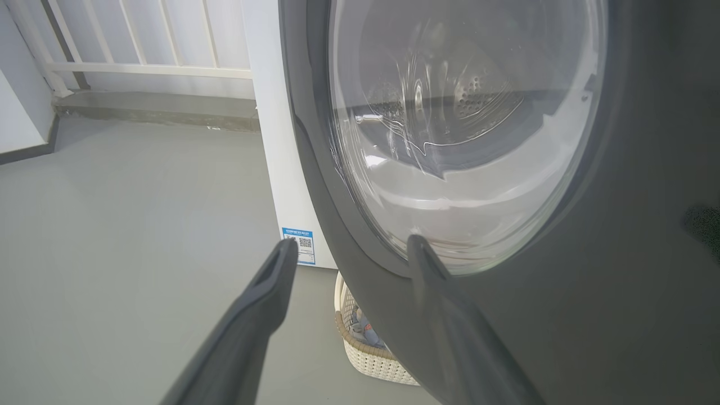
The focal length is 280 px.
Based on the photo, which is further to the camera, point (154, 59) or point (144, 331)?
point (154, 59)

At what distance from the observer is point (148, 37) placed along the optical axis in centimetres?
114.0

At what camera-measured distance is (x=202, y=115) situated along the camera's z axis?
119.3 cm

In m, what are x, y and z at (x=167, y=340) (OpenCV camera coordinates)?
(-0.345, 0.264, 0.503)

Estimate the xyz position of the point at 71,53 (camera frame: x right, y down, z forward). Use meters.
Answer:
(-1.336, -0.680, 1.237)

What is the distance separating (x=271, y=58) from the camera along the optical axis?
37.6 centimetres

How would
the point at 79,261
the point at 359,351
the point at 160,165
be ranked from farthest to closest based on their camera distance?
the point at 160,165 > the point at 79,261 > the point at 359,351

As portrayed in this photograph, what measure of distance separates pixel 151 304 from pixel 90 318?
11.1 cm

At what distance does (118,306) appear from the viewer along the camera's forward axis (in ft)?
1.798

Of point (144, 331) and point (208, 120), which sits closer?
point (144, 331)

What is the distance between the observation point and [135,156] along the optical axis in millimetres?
1043

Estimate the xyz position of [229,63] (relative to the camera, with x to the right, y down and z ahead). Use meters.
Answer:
(-0.539, -0.570, 1.173)

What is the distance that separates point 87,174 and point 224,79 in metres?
0.657

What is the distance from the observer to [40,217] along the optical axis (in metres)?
0.748

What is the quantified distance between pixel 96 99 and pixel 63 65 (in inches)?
9.64

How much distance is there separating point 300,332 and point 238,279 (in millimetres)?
192

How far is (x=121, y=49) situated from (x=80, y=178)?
67.3 cm

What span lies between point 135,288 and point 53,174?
0.717m

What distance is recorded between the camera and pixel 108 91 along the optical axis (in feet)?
4.470

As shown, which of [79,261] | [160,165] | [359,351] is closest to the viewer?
[359,351]

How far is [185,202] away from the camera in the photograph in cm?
82.0

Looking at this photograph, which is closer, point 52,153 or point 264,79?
point 264,79

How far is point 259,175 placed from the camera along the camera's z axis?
95.9cm
